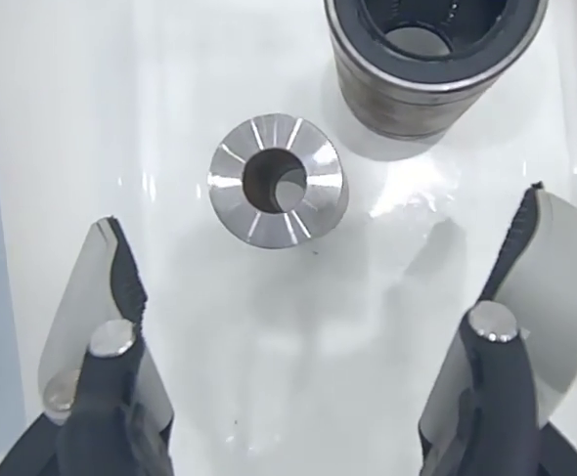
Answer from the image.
Where along the depth axis is the steel cone located at column 276, row 194, counting from the camera in millimetres? Just the number.
=> 141
What distance separates the black sleeve located at column 436, row 4 from the camera in millimetres? Just the number.
=> 138
What distance is the spot at column 296, row 210 from the camera at in millimetres? Just the number.
=> 128
